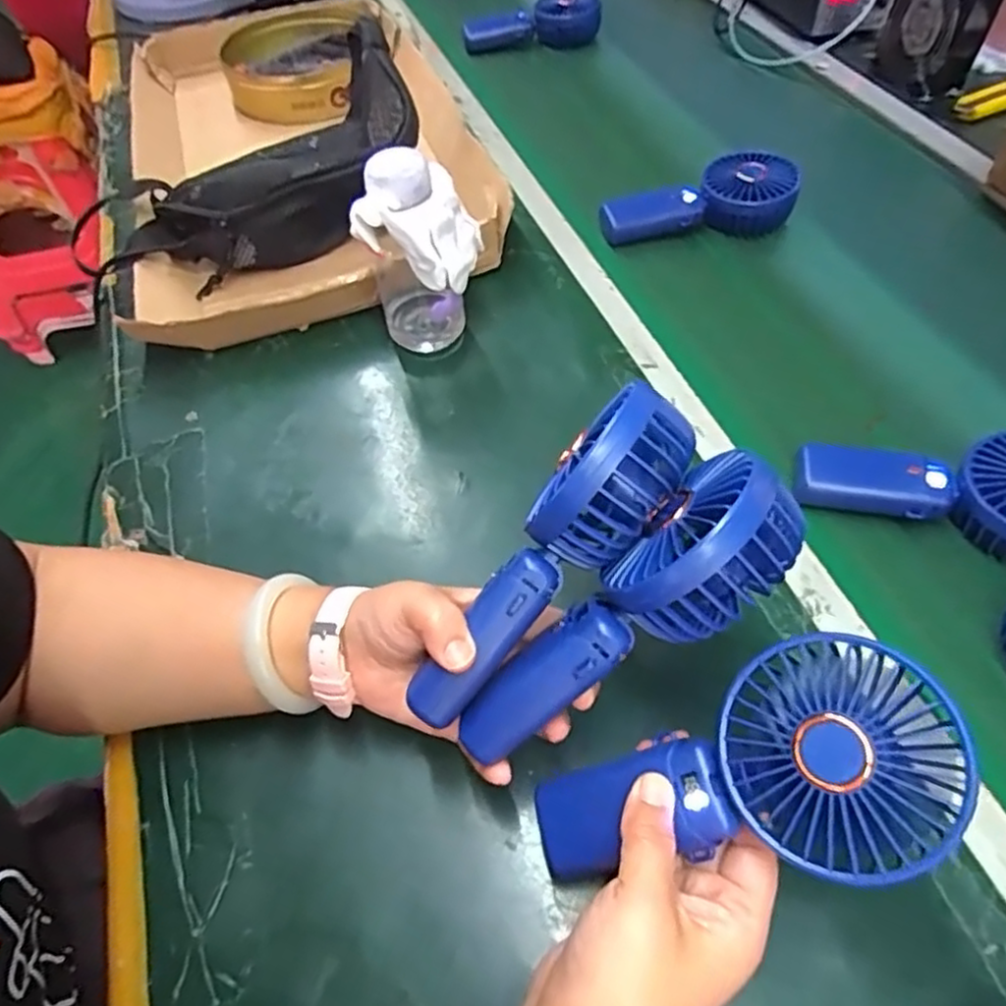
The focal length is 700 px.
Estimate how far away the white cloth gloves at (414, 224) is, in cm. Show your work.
Edges: (363, 171), (482, 251)
Physical size: about 10.2 cm
Size in the image = sqrt((482 - 363)^2 + (251 - 171)^2) = 143 px
Depth = focal length * physical size / size in the image = 700 * 10.2 / 143 = 49.9 cm
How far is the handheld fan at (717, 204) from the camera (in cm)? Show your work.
Edges: (600, 206), (799, 191)
Physical size: about 19.1 cm
Size in the image = sqrt((799 - 600)^2 + (206 - 191)^2) = 200 px
Depth = focal length * physical size / size in the image = 700 * 19.1 / 200 = 66.9 cm
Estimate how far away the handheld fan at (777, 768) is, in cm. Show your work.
Edges: (535, 792), (979, 795)
Physical size: about 18.6 cm
Size in the image = sqrt((979 - 535)^2 + (795 - 792)^2) = 444 px
Depth = focal length * physical size / size in the image = 700 * 18.6 / 444 = 29.3 cm
